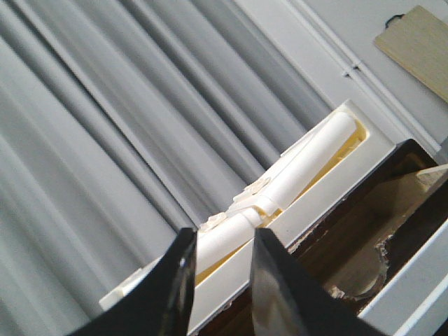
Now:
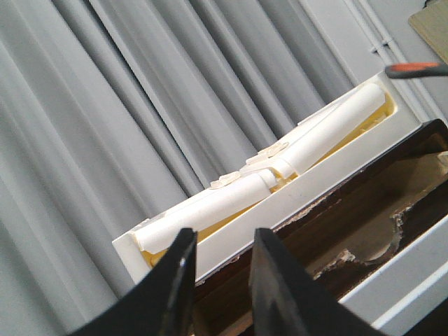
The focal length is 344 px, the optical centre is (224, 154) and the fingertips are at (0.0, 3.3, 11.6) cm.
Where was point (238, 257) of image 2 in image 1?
[230, 303]
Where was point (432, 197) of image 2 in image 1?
[413, 222]
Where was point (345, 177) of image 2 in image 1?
[329, 207]
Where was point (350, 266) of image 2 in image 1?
[340, 303]
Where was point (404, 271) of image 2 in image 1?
[395, 303]
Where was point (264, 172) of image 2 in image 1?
[248, 211]
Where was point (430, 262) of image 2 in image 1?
[420, 290]
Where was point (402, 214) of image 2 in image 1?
[385, 243]
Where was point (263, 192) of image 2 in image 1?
[249, 232]
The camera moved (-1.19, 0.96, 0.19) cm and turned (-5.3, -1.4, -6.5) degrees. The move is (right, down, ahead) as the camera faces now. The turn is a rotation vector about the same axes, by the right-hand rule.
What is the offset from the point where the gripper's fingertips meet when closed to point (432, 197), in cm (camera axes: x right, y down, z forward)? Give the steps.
Same point in image 1: (413, 222)
Lens distortion: small
With the camera's turn undone = (413, 222) rotated by (5.3, 1.4, 6.5) degrees = (414, 211)
Parallax in x = 414 − 432 = -18 px
Pixels from centre = 414 − 224 = 190 px
Depth = (focal length × move right − pixels from centre × move ahead) ÷ parallax = (344 × (-1.19) − 190 × 0.19) ÷ (-18) = (-409.36 − 36.1) ÷ (-18) = -445.46 ÷ (-18) = 24.7 cm
Right of the camera = (x − centre x) × depth ÷ focal length = (432 − 224) × 24.7 ÷ 344 = 14.9 cm
Down from the camera = (y − centre y) × depth ÷ focal length = (197 − 154) × 24.7 ÷ 344 = 3.1 cm
Offset = (right, down, depth) − fingertips = (14.9, 3.1, 24.7) − (0.0, 3.3, 11.6) = (14.9, -0.2, 13.1) cm
Would closing now pinch that exact spot? no
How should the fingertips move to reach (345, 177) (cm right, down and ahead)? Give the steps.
Same point in image 1: (329, 207)
Lens distortion: small
With the camera's turn undone = (329, 207) rotated by (5.3, 1.4, 6.5) degrees = (332, 187)
Parallax in x = 332 − 345 = -13 px
Pixels from centre = 332 − 224 = 108 px
Depth = (focal length × move right − pixels from centre × move ahead) ÷ parallax = (344 × (-1.19) − 108 × 0.19) ÷ (-13) = (-409.36 − 20.52) ÷ (-13) = -429.88 ÷ (-13) = 33.1 cm
Right of the camera = (x − centre x) × depth ÷ focal length = (345 − 224) × 33.1 ÷ 344 = 11.6 cm
Down from the camera = (y − centre y) × depth ÷ focal length = (177 − 154) × 33.1 ÷ 344 = 2.2 cm
Offset = (right, down, depth) − fingertips = (11.6, 2.2, 33.1) − (0.0, 3.3, 11.6) = (11.6, -1.1, 21.5) cm
Would closing now pinch that exact spot? no
